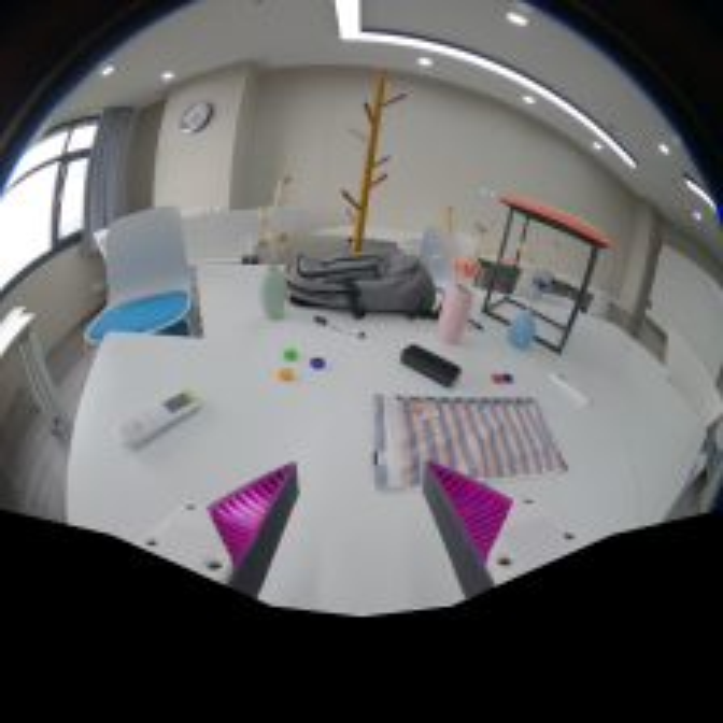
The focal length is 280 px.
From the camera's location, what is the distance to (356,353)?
2.083 feet

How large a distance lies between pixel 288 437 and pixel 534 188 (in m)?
3.219

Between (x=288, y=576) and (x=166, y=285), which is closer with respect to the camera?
(x=288, y=576)

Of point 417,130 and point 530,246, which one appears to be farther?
point 530,246

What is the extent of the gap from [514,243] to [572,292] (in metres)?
0.978

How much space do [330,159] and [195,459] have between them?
8.907 ft

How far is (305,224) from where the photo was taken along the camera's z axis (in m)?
2.516

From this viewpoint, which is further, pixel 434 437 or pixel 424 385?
pixel 424 385

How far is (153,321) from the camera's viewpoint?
2.436 ft

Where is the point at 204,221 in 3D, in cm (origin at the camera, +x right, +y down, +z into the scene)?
(-90.2, -80.1, 129.1)

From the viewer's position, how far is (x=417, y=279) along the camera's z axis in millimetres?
788

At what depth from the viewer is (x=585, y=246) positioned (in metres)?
2.358

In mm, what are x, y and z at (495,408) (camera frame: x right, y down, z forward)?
(273, 98, 528)

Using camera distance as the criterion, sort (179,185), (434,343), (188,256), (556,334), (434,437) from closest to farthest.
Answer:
(434,437) → (434,343) → (556,334) → (188,256) → (179,185)

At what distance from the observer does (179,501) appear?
275 mm

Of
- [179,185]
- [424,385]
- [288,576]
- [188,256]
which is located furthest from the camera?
[179,185]

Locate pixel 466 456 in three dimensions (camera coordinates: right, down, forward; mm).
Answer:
(160, 147, 395)

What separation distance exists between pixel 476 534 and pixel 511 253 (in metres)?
3.166

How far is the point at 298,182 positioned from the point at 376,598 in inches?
114.25

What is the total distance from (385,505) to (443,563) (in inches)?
4.42

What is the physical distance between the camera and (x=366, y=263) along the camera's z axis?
795mm

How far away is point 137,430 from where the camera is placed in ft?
1.049

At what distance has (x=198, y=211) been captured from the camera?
156.1 cm
